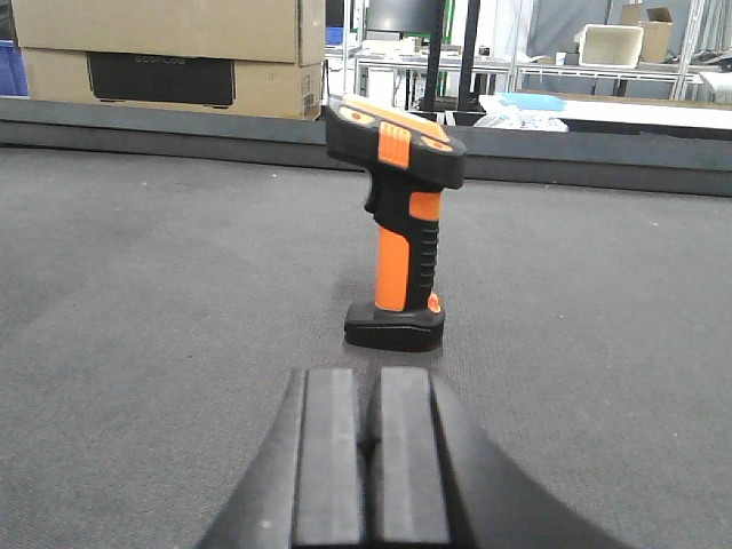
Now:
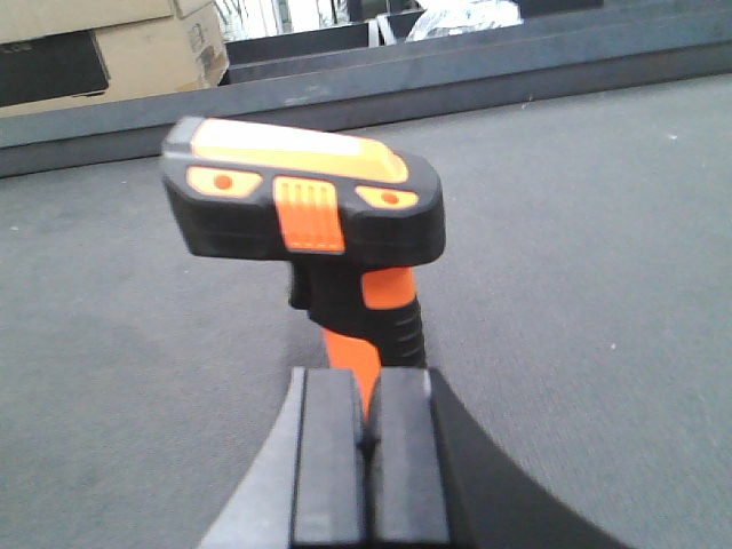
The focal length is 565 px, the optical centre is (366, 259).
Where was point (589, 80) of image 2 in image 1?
[603, 176]
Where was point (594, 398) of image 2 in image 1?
[539, 335]
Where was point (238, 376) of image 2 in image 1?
[303, 285]
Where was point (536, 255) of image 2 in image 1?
[527, 267]
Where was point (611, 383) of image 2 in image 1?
[553, 331]
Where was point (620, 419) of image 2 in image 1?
[552, 346]
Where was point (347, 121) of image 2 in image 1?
hidden
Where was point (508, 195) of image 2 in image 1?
[517, 233]
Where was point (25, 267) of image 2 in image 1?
[154, 206]
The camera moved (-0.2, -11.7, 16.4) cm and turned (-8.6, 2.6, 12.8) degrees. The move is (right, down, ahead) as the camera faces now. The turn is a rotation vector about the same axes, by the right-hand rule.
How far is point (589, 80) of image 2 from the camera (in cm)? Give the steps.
In image 1: (603, 176)
Lens distortion: small
Without the rotation = (603, 176) rotated by (8.6, -2.6, -12.8) degrees = (548, 40)
Parallax in x = 548 − 589 = -41 px
Pixels from centre = 548 − 366 = 182 px
Depth = (focal length × move right − pixels from centre × move ahead) ÷ parallax = (565 × (-0.2) − 182 × 16.4) ÷ (-41) = (-113 − 2984.8) ÷ (-41) = -3097.8 ÷ (-41) = 75.6 cm
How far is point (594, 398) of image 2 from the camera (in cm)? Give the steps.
In image 1: (539, 335)
Lens distortion: small
Without the rotation = (539, 335) rotated by (8.6, -2.6, -12.8) degrees = (514, 213)
Parallax in y = 213 − 398 = -185 px
Pixels from centre = 213 − 259 = -46 px
Depth = (focal length × move down − pixels from centre × move ahead) ÷ parallax = (565 × (-11.7) − (-46) × 16.4) ÷ (-185) = (-6610.5 − (-754.4)) ÷ (-185) = -5856.1 ÷ (-185) = 31.7 cm
